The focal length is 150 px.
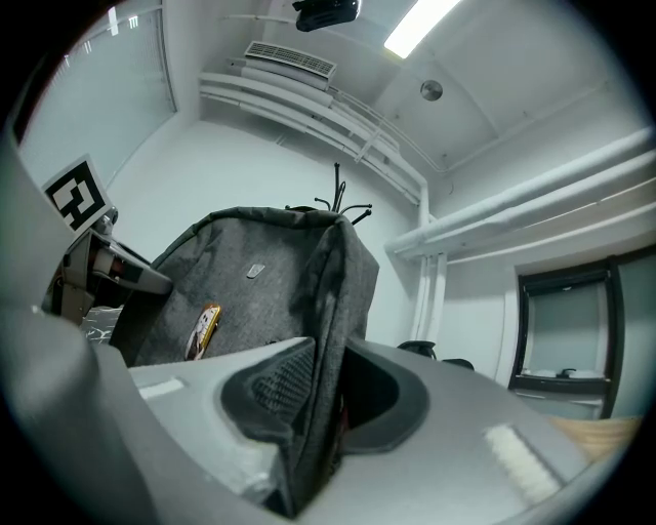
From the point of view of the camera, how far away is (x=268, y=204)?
1257mm

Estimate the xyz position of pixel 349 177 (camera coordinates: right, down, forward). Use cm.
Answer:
(23.2, -95.3, 165.8)

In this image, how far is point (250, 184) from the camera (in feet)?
4.02

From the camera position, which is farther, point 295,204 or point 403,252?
point 403,252

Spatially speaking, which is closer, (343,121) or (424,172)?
(343,121)

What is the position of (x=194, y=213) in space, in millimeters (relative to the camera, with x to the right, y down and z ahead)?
(-1103, -381, 1003)

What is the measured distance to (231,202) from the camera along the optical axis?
1.14 m

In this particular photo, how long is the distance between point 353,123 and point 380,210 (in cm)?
98.8

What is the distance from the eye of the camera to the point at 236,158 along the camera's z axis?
1204 millimetres

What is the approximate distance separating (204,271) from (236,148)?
1.74 m

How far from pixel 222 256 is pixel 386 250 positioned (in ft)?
5.58

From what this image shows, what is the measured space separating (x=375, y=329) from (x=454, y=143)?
2.37m

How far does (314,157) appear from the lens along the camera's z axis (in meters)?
1.53

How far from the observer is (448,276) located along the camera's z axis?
1.33m

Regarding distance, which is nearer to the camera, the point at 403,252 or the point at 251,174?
the point at 251,174

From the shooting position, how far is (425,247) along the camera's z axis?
4.452 feet

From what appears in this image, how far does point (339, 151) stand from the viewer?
5.539ft
